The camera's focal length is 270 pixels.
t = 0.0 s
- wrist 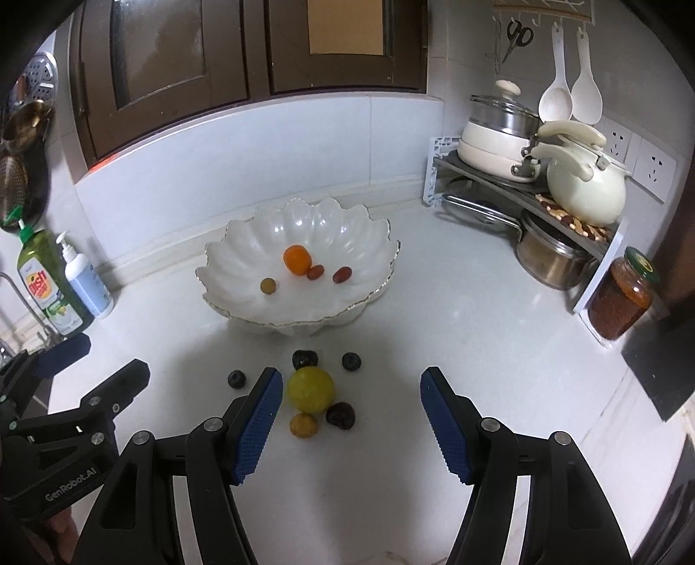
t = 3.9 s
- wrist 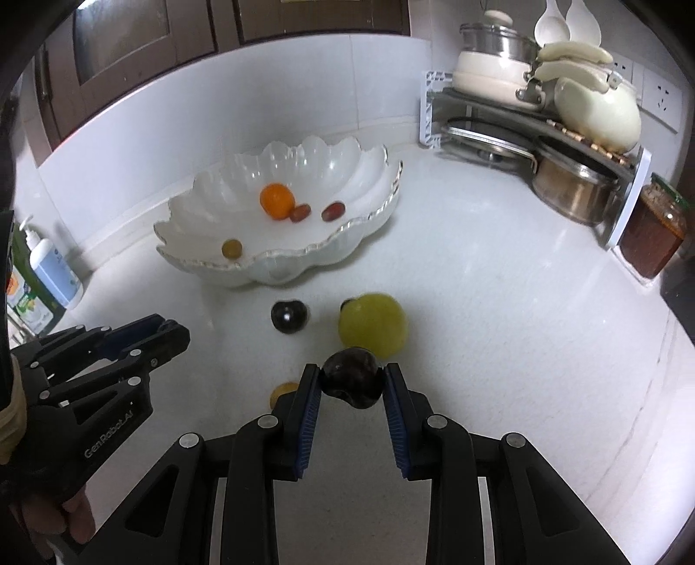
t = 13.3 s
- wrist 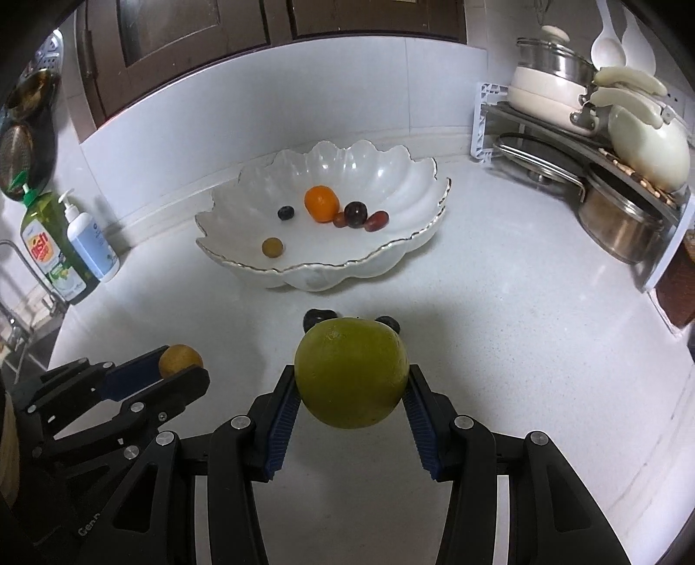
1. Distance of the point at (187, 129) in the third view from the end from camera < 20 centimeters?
nope
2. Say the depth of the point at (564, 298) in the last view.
22.0 centimeters
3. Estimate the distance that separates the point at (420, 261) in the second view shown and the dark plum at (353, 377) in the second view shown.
17.7 centimeters
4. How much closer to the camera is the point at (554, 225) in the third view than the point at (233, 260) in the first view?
9.6 centimeters
